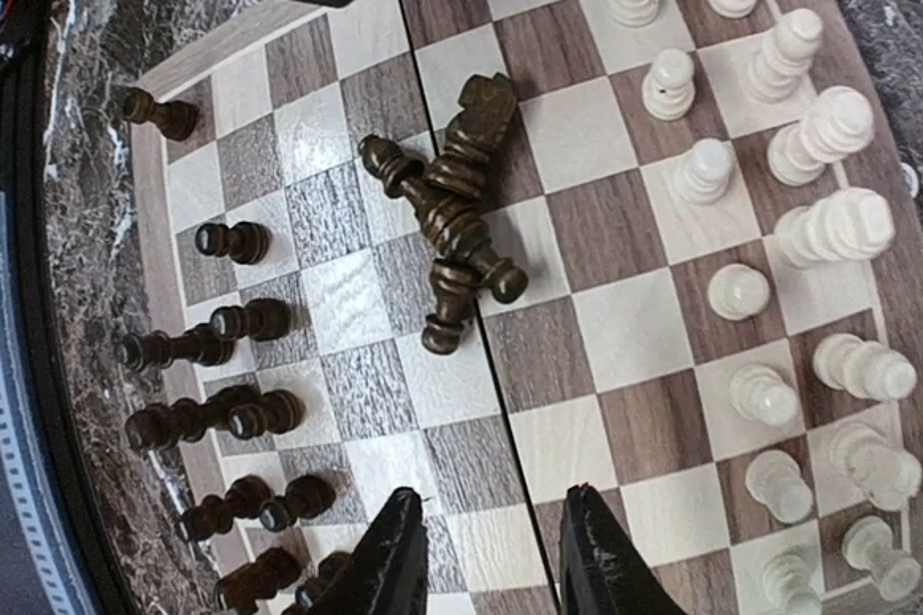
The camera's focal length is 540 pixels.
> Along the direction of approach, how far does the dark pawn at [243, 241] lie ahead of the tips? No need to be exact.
roughly 96 mm
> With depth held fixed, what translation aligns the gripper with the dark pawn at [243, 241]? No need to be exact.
left 87 mm, up 9 mm
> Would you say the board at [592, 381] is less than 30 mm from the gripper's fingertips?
no
